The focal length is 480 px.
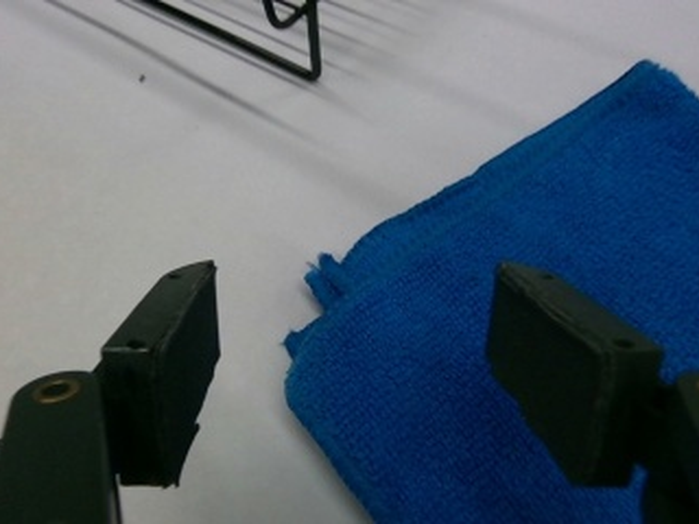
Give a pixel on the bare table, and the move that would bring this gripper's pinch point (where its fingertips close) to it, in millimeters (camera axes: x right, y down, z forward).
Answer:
(14, 197), offset (-127, -31, 56)

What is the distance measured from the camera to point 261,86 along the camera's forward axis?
0.197 m

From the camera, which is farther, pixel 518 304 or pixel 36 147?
pixel 36 147

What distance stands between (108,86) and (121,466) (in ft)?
0.607

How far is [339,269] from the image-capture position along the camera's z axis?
0.473ft

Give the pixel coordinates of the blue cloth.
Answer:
(549,219)

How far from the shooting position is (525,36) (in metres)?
0.211

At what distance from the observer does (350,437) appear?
0.378ft

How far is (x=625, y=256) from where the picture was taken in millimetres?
144

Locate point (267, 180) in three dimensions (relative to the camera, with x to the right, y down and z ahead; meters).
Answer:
(-0.030, -0.030, 0.172)

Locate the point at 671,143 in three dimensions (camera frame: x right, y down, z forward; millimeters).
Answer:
(103, -38, 160)

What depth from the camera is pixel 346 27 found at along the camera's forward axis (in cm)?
21.6

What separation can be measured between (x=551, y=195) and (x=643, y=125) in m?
0.041

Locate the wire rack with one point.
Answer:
(313, 44)

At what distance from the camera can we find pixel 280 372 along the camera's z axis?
0.453 ft

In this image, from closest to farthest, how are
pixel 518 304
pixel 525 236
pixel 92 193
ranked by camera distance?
pixel 518 304, pixel 525 236, pixel 92 193

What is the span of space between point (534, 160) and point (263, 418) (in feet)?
0.385

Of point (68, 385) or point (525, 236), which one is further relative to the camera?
point (525, 236)

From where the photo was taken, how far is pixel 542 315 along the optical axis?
0.265ft

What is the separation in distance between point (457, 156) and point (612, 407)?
0.125 m
